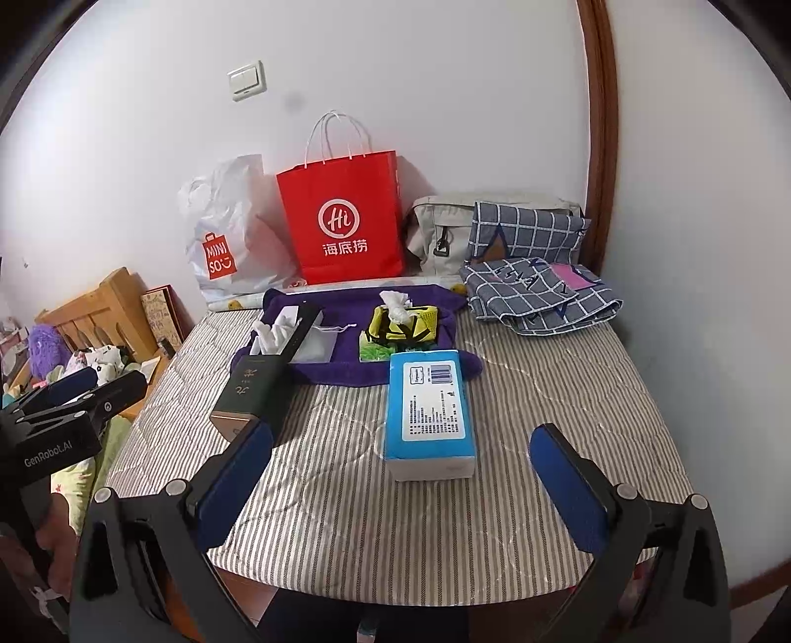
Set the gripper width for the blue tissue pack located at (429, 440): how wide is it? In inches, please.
I'd estimate 3.5 in.
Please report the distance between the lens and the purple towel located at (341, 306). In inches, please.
23.0 in, roughly.
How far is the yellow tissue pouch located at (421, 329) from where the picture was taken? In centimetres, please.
44.4 cm, roughly.
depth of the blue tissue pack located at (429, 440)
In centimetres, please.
Estimated at 29.1 cm.
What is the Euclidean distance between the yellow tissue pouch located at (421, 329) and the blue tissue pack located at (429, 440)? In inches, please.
Roughly 7.5 in in a straight line.
